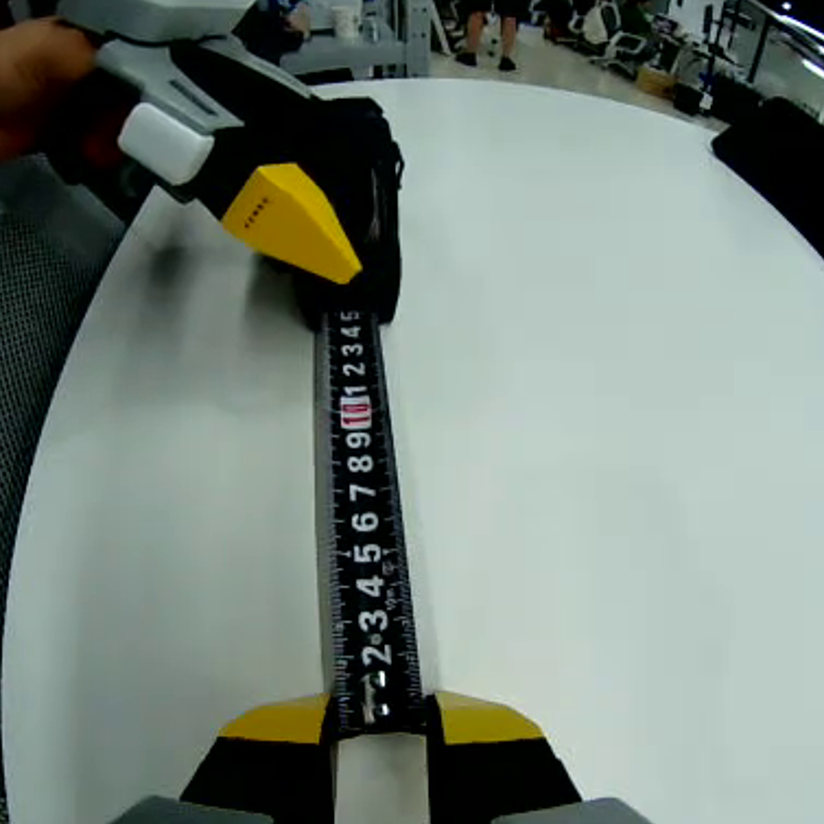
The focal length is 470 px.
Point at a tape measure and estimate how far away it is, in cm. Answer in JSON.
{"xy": [377, 672], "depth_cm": 11.5}
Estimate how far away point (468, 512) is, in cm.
15.2
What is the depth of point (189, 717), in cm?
12.4
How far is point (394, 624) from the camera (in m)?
0.121
